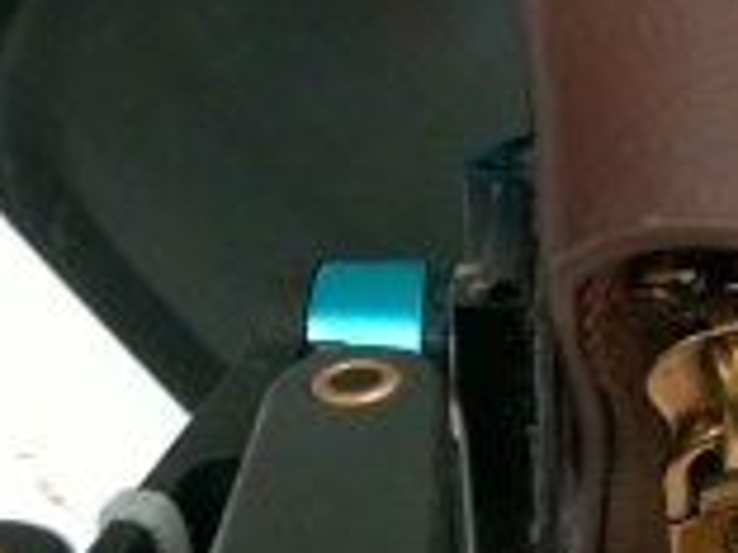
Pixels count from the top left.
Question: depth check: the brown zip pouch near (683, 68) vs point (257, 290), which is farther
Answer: Point (257, 290)

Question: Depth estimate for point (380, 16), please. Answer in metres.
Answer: 0.214m

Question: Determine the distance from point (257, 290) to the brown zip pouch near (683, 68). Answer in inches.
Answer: 4.4in

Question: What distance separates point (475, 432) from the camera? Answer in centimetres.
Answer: 9.2cm

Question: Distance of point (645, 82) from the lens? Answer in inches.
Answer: 3.3in

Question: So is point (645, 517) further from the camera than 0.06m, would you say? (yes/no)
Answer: Yes

